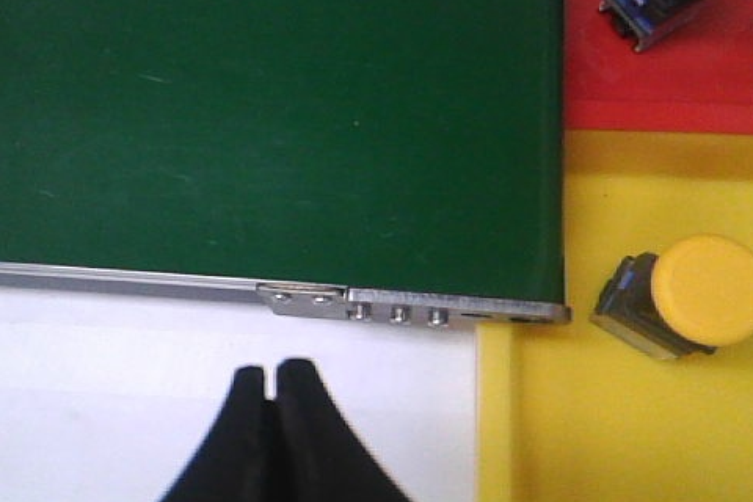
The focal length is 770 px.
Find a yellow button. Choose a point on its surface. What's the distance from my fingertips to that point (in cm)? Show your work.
Where the fingertips would meet: at (287, 426), depth ≈ 11.7 cm
Yellow button: at (709, 286), depth ≈ 26.2 cm
Forward = object depth − fingertip depth = 26.2 − 11.7 = 14.5 cm
Right of the fingertips ≈ 14.6 cm
Down from the fingertips ≈ -0.8 cm
Distance = √(forward² + right² + down²) = √(14.5² + 14.6² + (-0.8)²) = 20.6 cm
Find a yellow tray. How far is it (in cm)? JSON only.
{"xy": [626, 463], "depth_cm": 32.0}
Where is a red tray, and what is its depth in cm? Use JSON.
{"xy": [703, 82], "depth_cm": 35.6}
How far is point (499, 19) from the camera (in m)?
0.304
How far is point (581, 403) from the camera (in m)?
0.328
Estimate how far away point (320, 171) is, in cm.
29.6
